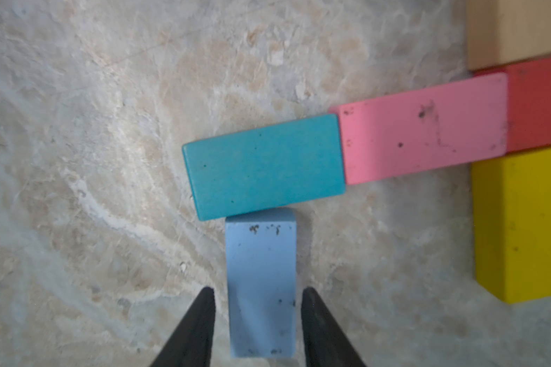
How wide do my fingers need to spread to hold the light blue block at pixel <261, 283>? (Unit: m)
0.029
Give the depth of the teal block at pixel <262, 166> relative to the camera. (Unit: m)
0.091
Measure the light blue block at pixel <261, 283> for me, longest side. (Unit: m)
0.061
